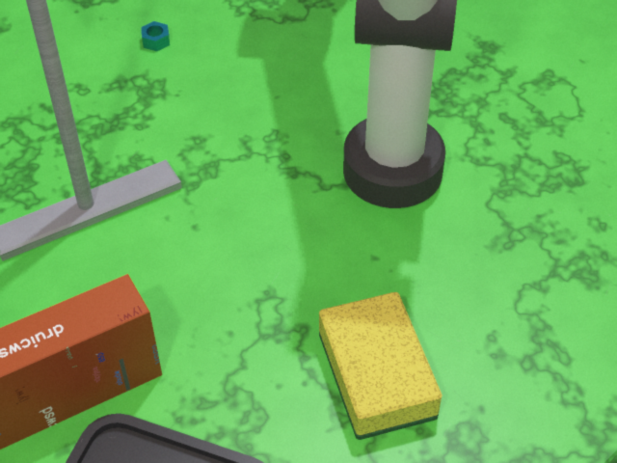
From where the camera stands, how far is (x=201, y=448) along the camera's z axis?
764 mm

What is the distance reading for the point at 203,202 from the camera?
0.92 metres

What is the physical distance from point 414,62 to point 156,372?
30.0 centimetres

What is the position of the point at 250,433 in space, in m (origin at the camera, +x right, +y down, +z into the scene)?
(-0.042, 0.145, 0.783)

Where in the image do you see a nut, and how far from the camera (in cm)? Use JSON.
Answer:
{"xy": [155, 36], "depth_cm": 106.0}

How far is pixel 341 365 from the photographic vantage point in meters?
0.78

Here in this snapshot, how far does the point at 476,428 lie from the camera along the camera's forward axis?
78.5 cm

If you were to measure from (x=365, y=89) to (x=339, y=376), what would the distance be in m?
0.33

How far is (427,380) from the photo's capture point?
772 mm

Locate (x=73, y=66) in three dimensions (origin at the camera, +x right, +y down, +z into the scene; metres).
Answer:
(-0.222, -0.157, 1.033)

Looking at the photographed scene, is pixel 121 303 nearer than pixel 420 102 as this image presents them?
Yes

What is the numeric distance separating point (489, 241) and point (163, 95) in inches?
13.07

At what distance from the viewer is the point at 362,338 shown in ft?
2.61

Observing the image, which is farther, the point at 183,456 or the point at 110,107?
the point at 110,107

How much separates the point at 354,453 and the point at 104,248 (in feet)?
0.90

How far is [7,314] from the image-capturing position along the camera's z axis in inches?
33.46

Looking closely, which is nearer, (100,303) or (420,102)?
(100,303)

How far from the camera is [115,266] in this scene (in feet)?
2.89
